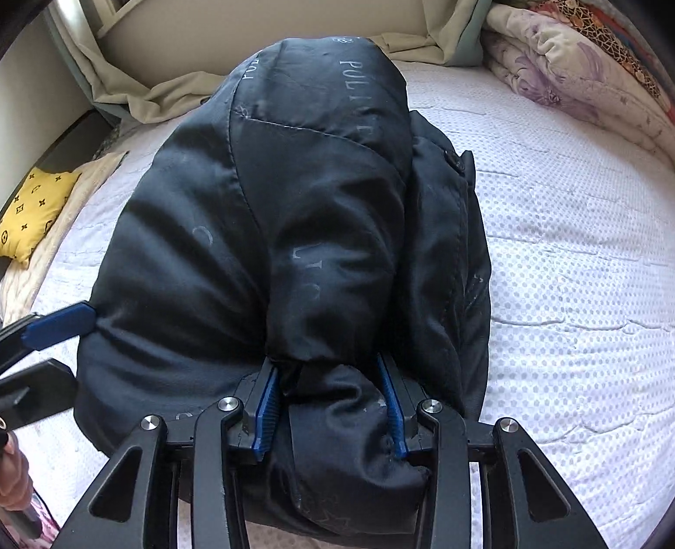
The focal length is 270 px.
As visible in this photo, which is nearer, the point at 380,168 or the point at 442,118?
the point at 380,168

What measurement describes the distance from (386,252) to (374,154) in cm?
3.9

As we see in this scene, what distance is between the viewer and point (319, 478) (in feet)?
0.193

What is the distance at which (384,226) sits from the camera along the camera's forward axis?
3.68 inches

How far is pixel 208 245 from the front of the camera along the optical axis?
0.102 meters

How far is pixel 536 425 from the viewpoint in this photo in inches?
4.06

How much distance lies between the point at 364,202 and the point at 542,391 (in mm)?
146

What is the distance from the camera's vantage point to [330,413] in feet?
0.239

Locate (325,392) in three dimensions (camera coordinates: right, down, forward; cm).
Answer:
(-0.4, 3.7, 7.8)

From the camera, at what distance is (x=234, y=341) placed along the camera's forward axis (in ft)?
0.335

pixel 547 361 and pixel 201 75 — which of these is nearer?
pixel 547 361

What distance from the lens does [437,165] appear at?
11.1cm

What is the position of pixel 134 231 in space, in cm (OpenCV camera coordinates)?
(-10.3, -2.3, 10.7)

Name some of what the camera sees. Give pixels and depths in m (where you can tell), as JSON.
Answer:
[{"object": "yellow cushion", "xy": [32, 217]}, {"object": "jacket", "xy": [290, 235], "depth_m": 0.094}]

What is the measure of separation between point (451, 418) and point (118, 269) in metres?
0.153

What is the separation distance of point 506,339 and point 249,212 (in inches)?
6.13

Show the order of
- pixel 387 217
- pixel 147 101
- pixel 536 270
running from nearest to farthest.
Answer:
pixel 387 217, pixel 536 270, pixel 147 101

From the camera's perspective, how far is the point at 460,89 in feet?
1.113
